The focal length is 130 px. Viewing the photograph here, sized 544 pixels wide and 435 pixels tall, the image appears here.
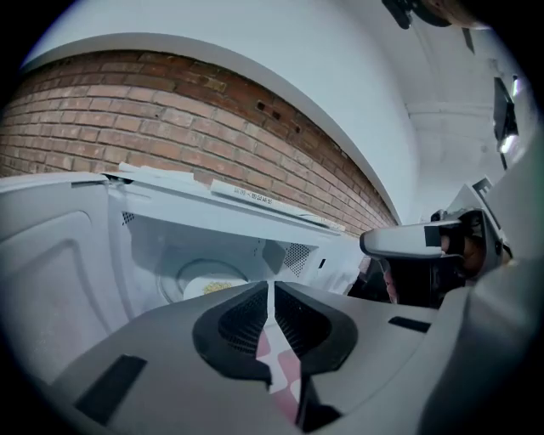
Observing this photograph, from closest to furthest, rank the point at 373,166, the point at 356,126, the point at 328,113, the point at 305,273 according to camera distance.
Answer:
the point at 305,273
the point at 328,113
the point at 356,126
the point at 373,166

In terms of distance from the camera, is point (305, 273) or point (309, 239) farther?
point (305, 273)

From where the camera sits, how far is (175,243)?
1.057ft

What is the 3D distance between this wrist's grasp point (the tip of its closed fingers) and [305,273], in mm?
147

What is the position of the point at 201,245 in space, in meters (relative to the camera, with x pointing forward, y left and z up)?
(0.362, 0.214, -0.089)

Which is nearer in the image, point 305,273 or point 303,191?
point 305,273

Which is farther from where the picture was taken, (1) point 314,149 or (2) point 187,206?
(1) point 314,149

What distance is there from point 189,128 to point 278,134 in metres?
0.343

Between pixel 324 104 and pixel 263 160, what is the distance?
335 mm

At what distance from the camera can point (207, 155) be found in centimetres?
40.1

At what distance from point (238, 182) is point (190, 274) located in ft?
1.151

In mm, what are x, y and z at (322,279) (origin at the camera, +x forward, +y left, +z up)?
(245, -109, -133)

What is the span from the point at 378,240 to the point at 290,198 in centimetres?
50.7

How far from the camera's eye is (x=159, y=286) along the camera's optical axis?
0.186 m

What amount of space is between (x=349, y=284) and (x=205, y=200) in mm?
331

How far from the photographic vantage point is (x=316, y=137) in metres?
0.565

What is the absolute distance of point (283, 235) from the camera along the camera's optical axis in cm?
16.8

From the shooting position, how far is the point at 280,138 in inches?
19.46

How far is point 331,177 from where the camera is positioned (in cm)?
68.1

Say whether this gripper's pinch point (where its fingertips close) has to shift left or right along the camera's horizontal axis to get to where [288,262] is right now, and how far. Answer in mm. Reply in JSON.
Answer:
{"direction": "right", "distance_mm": 33}

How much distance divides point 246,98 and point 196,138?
0.245 meters

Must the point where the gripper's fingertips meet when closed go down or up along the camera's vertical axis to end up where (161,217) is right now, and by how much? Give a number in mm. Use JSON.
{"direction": "up", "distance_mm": 53}

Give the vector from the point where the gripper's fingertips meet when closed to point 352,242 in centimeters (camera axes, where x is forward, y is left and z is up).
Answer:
(11.2, -14.9, 0.4)

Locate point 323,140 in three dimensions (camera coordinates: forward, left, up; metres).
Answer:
(0.588, -0.274, 0.400)

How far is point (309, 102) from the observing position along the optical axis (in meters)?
0.377

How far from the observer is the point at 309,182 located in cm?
62.5

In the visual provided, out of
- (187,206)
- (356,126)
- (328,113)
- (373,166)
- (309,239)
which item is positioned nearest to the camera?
(187,206)
